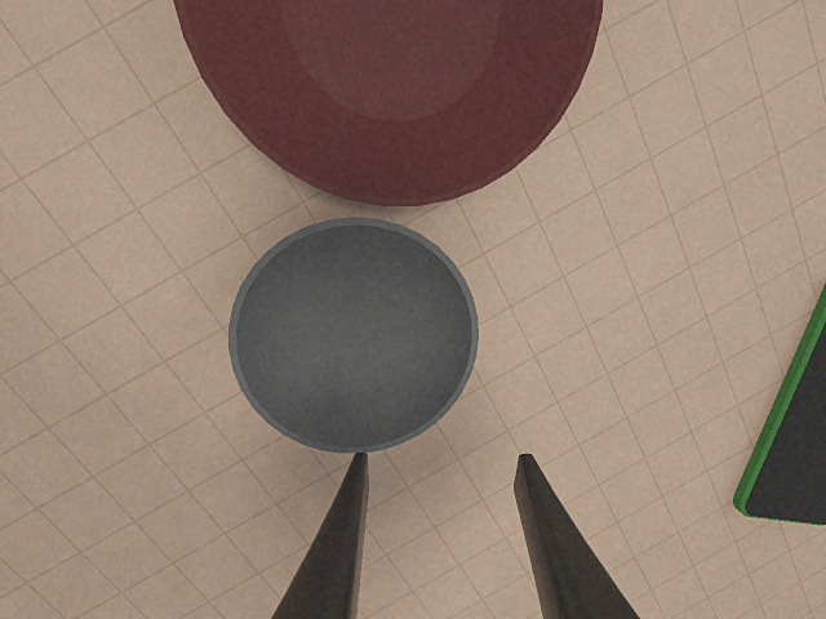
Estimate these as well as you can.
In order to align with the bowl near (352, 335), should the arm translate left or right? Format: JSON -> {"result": "left"}
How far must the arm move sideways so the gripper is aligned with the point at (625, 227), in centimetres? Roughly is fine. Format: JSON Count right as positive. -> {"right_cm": 10}
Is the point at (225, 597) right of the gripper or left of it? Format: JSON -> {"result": "left"}
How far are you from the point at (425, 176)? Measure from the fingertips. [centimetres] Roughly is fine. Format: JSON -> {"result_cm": 12}
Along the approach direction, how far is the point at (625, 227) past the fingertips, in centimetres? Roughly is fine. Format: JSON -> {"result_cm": 13}
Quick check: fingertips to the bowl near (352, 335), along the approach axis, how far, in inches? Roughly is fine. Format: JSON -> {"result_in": 4}
